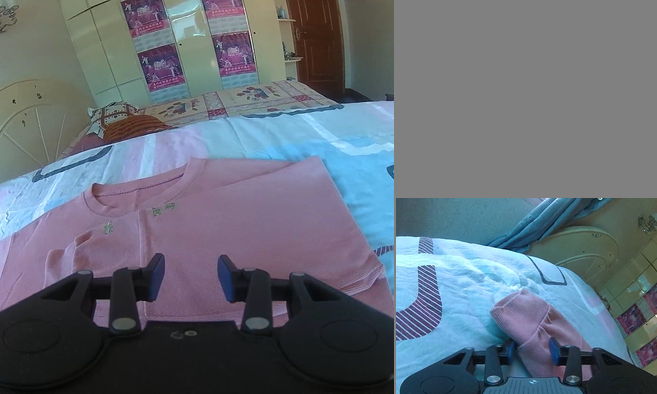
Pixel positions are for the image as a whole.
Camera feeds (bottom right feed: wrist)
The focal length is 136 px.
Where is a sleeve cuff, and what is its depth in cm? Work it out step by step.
Position in the image: (520, 312)
Edges: (504, 298), (537, 328)
Span in pixels = sqrt((537 - 504)^2 + (328 - 298)^2) = 45 px
Actual span ≈ 5.0 cm
Depth = focal length * actual span / span in pixels = 136 * 5.0 / 45 = 15.1 cm
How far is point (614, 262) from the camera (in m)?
1.285
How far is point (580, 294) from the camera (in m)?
0.404
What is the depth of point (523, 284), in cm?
24.0
